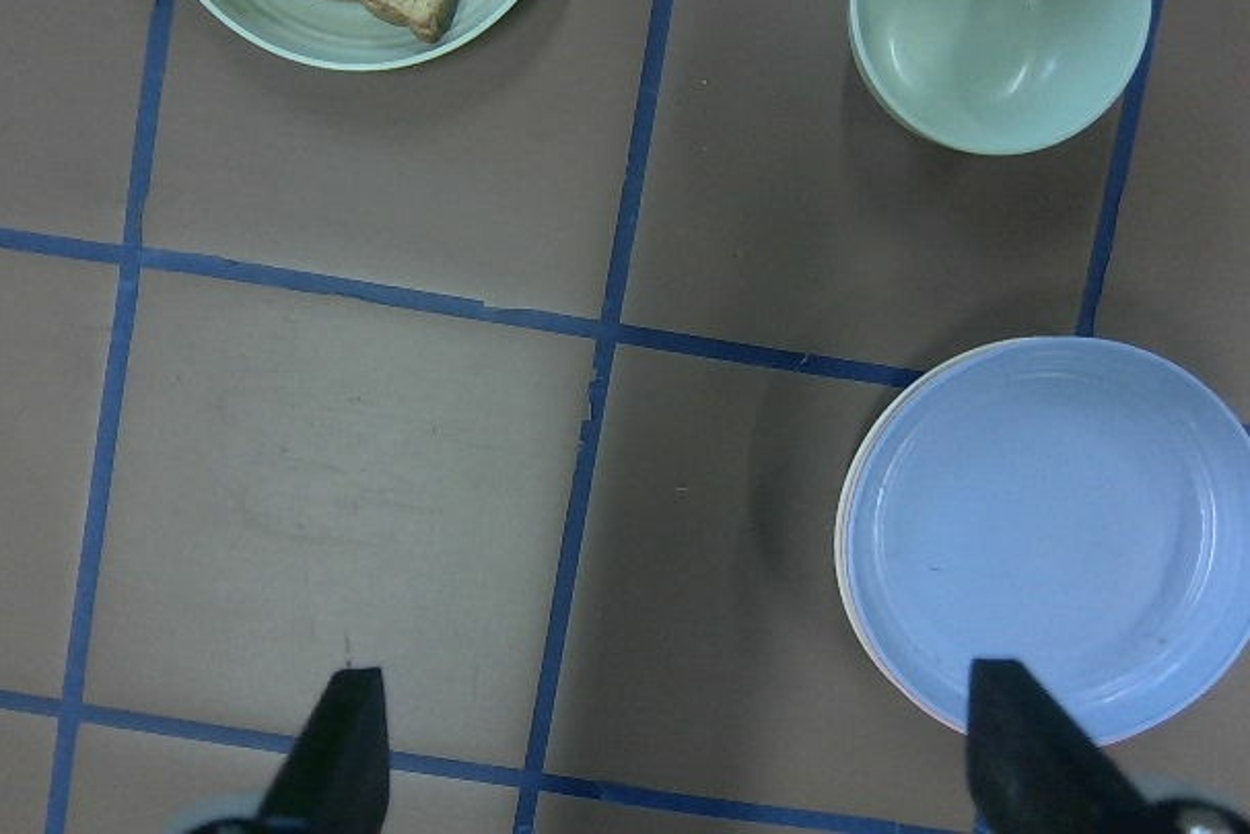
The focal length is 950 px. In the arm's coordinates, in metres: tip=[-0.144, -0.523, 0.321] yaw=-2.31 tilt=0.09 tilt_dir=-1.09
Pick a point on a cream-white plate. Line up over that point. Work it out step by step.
Cream-white plate: at (318, 31)
Going straight down, the gripper lands at: (606, 438)
Gap right in the image ~ -0.136 m
Gap up in the image ~ 0.205 m
Image right, in the arm's axes = (cos(yaw), sin(yaw)) = (cos(-2.31), sin(-2.31)) = (-0.674, -0.739)
Image up, in the arm's axes = (-sin(yaw), cos(yaw)) = (0.739, -0.674)
Move = gap right * image right + gap up * image up = -0.136 * (-0.674, -0.739) + 0.205 * (0.739, -0.674) = (0.243, -0.038) m
New position = tip + move = (-0.144, -0.523) + (0.243, -0.038) = (0.099, -0.561) m
Distance to move = sqrt(0.243**2 + (-0.038)**2) = 0.246 m
Lined up before moving (within 0.02 m)? 0.246 >= 0.02, so no
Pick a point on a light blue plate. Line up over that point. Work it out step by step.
Light blue plate: at (1047, 505)
Going straight down, the gripper lands at: (606, 438)
Gap right in the image ~ 0.225 m
Gap up in the image ~ -0.039 m
Image right, in the arm's axes = (cos(yaw), sin(yaw)) = (cos(-2.31), sin(-2.31)) = (-0.674, -0.739)
Image up, in the arm's axes = (-sin(yaw), cos(yaw)) = (0.739, -0.674)
Move = gap right * image right + gap up * image up = 0.225 * (-0.674, -0.739) + (-0.039) * (0.739, -0.674) = (-0.180, -0.140) m
New position = tip + move = (-0.144, -0.523) + (-0.180, -0.140) = (-0.324, -0.663) m
Distance to move = sqrt((-0.180)**2 + (-0.140)**2) = 0.228 m
Lined up before moving (within 0.02 m)? 0.228 >= 0.02, so no
